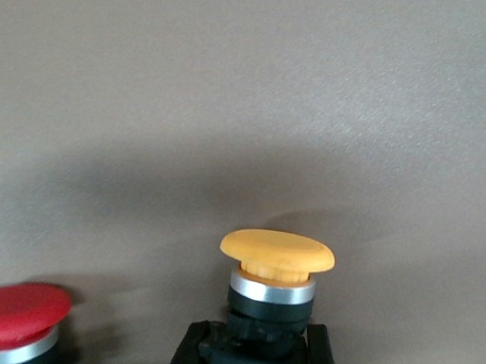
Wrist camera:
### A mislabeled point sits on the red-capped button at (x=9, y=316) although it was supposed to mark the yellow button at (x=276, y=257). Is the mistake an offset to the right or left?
left

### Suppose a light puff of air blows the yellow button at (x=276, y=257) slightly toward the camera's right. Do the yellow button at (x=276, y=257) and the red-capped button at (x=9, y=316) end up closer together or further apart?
further apart

